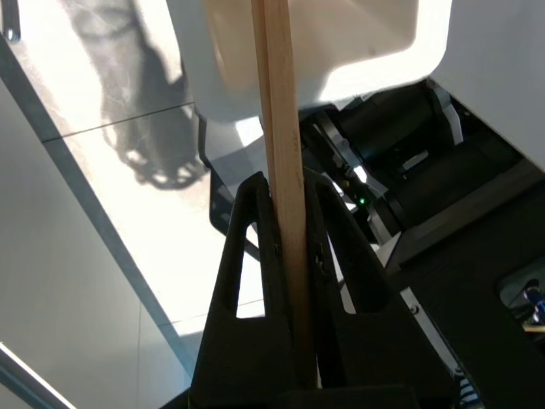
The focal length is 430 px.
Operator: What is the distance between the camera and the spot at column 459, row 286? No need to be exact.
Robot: 12 inches
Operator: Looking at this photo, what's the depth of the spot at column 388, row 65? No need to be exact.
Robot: 5 inches
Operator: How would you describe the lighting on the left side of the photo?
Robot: Bright light falls across the pale surface, producing strong highlights and a distinct dark shadow.
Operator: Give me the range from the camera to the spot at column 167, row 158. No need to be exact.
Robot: 32 inches
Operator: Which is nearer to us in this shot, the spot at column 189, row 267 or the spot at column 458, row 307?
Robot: the spot at column 458, row 307
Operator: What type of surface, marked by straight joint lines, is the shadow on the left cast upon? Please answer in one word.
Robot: Tiles
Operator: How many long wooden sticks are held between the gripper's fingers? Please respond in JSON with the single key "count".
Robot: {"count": 1}
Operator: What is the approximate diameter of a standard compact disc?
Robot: About 12 centimetres
